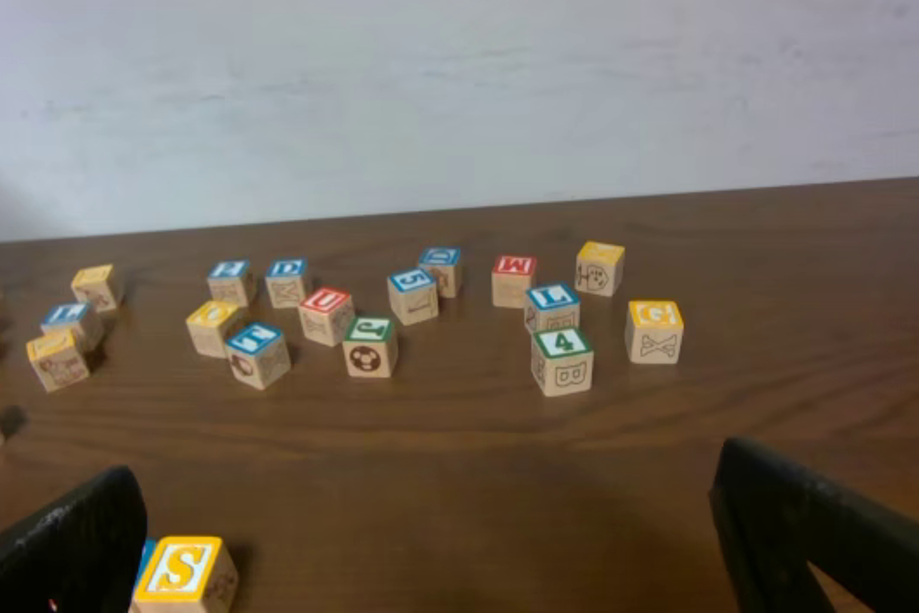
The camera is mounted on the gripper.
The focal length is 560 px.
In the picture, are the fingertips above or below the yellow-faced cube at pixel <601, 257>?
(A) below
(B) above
A
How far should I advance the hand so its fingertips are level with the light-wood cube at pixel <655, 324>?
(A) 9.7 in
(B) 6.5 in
A
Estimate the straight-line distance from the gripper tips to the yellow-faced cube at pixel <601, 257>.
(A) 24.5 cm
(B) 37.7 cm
B
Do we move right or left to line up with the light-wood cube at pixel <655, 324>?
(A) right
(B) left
A
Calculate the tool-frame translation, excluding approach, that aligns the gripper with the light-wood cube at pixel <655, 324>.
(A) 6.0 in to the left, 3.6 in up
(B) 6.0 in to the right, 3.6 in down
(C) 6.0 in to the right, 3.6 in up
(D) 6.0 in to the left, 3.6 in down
B
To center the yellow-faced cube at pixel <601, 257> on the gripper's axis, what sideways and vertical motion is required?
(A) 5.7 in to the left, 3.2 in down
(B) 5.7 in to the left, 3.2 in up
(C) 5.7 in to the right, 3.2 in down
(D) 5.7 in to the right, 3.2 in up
C
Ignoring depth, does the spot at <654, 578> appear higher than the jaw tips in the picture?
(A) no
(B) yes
A
